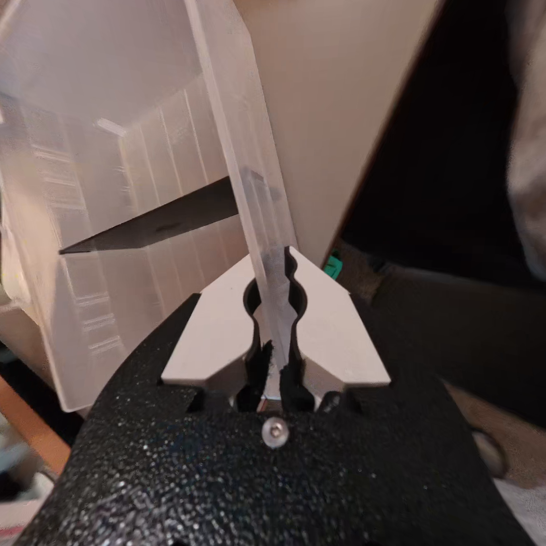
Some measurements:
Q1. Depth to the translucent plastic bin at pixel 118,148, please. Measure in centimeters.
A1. Its depth is about 25.9 centimeters.

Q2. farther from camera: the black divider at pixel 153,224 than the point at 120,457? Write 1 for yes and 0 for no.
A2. 1

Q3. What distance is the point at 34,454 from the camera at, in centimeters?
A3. I'd estimate 38.4 centimeters.

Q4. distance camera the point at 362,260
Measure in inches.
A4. Roughly 35.1 inches from the viewpoint.

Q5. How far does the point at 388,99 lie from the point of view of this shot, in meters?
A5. About 0.171 meters from the camera.

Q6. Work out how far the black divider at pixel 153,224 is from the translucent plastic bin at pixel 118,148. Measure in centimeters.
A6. My estimate is 14.2 centimeters.

